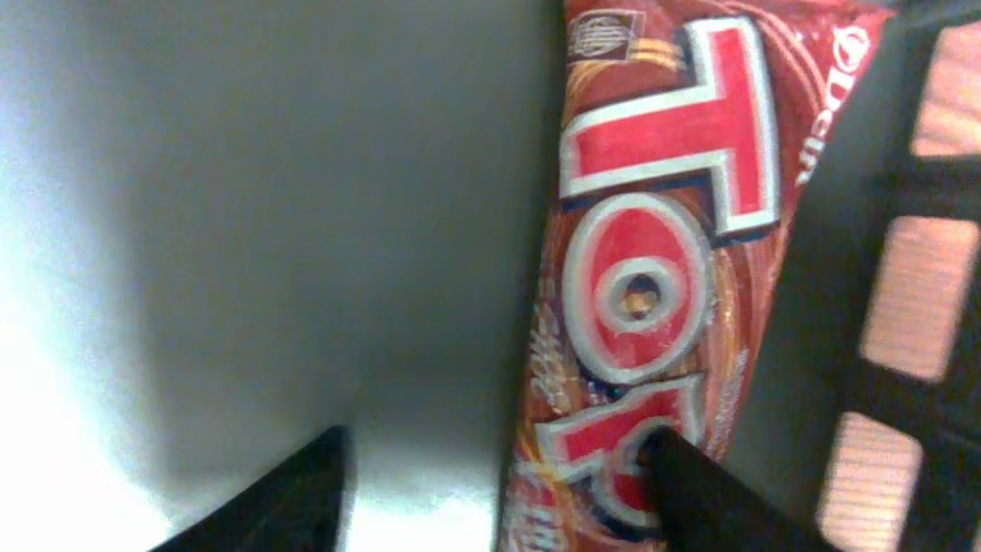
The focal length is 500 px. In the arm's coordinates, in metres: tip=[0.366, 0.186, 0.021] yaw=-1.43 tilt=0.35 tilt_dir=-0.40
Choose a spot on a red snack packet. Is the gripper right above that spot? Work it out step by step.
Red snack packet: pixel (652, 262)
Spot straight below the gripper: (484, 439)
Error right in the image ~ 0.024 m
Error up in the image ~ 0.038 m
Image right, in the arm's axes = (cos(yaw), sin(yaw)) = (cos(-1.43), sin(-1.43)) = (0.140, -0.990)
Image up, in the arm's axes = (-sin(yaw), cos(yaw)) = (0.990, 0.140)
Move = error right * image right + error up * image up = 0.024 * (0.140, -0.990) + 0.038 * (0.990, 0.140) = (0.041, -0.018) m
Goal = tip + move = (0.366, 0.186) + (0.041, -0.018) = (0.407, 0.168) m
Distance to move = sqrt(0.041**2 + (-0.018)**2) = 0.045 m
Lined up (within 0.02 m)? 0.045 >= 0.02, so no
